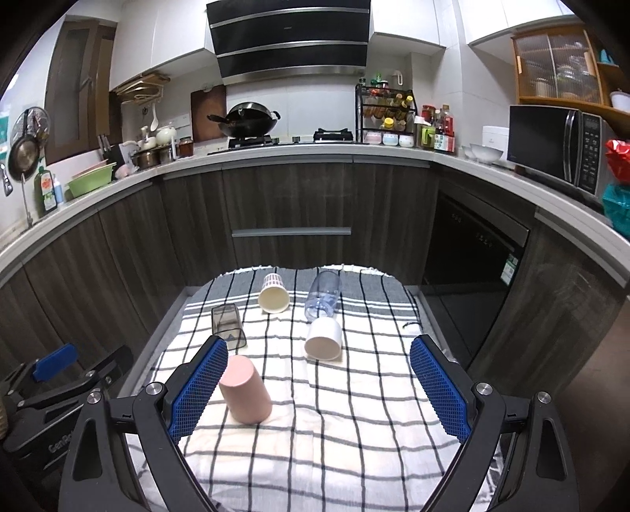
Need depth of the white cup at (322, 344) from the camera. (in meters) -> Estimated at 0.425 meters.
I'd like to know the width of the white cup at (322, 344). (in meters) -> 0.064 meters
What's the z-distance of the cloth at (353, 434) from the camera in meters? -> Approximately 0.310 meters.
